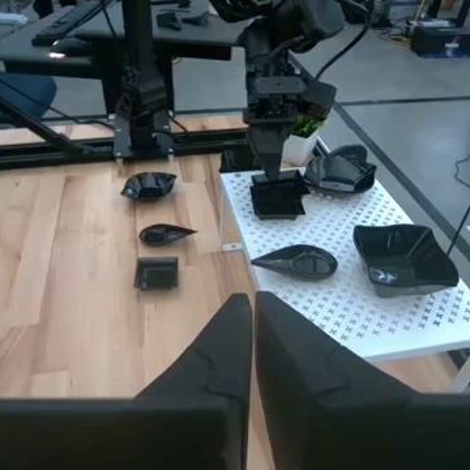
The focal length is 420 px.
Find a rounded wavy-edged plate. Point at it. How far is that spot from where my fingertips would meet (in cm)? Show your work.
Where the fingertips would meet: pixel (254, 309), depth ≈ 10.9 cm
Rounded wavy-edged plate: pixel (337, 166), depth ≈ 57.1 cm
Ahead = object depth - fingertip depth = 57.1 - 10.9 = 46.2 cm
Right of the fingertips ≈ 15.7 cm
Down from the fingertips ≈ -11.4 cm
Straight-line distance = √(ahead² + right² + down²) = √(46.2² + 15.7² + (-11.4)²) = 50.1 cm
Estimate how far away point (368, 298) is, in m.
0.429
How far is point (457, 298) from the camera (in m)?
0.428
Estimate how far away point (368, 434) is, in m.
0.046
